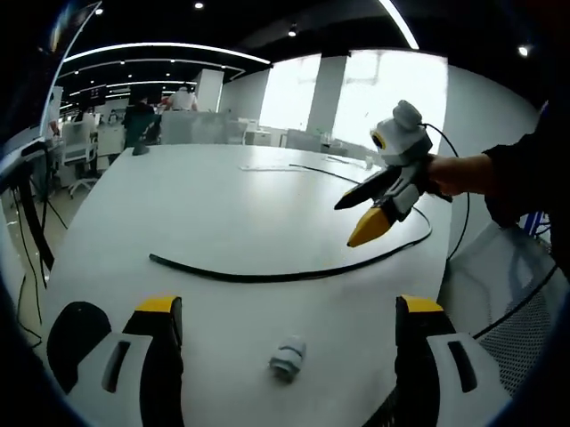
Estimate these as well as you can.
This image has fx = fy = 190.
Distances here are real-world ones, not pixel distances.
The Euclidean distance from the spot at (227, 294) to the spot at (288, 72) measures 4.895 m.
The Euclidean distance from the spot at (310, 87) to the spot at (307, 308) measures 4.128 m.
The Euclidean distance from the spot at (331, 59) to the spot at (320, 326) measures 4.111 m.
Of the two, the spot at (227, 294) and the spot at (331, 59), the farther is the spot at (331, 59).
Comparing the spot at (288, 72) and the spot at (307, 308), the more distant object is the spot at (288, 72).
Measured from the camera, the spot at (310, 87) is 3.226 m away.
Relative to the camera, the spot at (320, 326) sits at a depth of 0.156 m.
